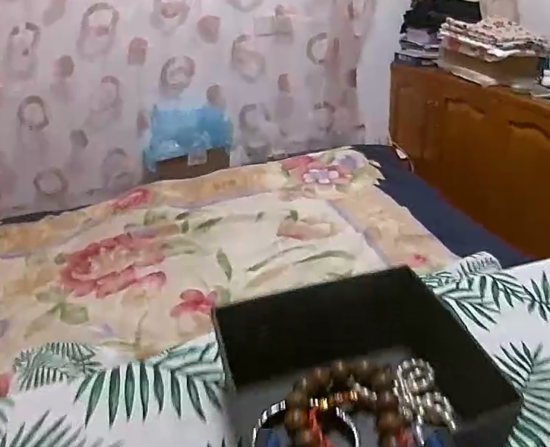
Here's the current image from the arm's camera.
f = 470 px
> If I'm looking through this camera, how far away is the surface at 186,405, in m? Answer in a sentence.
The camera is separated from the surface at 186,405 by 0.273 meters.
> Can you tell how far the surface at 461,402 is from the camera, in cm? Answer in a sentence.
The camera is separated from the surface at 461,402 by 23.4 centimeters.
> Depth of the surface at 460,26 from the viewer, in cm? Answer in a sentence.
The camera sees the surface at 460,26 at a depth of 162.1 centimeters.
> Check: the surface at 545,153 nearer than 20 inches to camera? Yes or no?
No.
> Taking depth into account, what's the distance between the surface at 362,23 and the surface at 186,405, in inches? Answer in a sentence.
The segment joining the surface at 362,23 and the surface at 186,405 has a length of 81.6 inches.
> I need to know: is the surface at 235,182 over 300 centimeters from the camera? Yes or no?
No.
